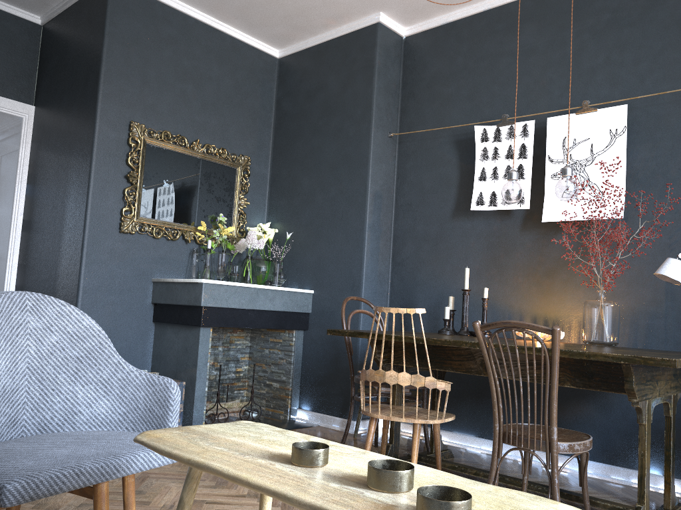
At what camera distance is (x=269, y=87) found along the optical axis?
497 cm

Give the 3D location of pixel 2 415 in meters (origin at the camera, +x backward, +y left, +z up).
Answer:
(-1.59, 0.91, -0.41)

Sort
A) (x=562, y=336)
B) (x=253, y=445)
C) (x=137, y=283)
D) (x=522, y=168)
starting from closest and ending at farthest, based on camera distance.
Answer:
(x=253, y=445)
(x=562, y=336)
(x=522, y=168)
(x=137, y=283)

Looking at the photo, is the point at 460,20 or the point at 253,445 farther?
the point at 460,20

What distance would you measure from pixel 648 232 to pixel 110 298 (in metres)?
3.30

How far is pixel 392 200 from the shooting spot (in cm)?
440

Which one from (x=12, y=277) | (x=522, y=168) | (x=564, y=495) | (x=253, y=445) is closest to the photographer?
(x=253, y=445)

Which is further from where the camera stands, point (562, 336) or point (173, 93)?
point (173, 93)

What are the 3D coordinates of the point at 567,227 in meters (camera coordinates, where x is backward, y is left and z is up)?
(-3.51, -1.35, 0.22)

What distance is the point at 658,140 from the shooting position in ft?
10.6

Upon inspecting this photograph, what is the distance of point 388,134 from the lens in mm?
4365

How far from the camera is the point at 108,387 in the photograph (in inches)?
71.2

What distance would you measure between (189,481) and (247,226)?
3.80 m

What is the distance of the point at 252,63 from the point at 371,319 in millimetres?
2334

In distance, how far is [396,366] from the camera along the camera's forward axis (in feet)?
10.2

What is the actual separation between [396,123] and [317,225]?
0.97 meters

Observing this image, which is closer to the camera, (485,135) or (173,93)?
(485,135)

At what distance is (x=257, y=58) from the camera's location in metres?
4.87

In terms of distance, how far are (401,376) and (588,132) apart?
1.91m

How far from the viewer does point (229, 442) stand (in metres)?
1.12

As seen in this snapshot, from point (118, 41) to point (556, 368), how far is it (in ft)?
11.5

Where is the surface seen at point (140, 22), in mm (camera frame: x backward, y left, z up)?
(-4097, 1389, 1680)

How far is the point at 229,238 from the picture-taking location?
15.1 ft
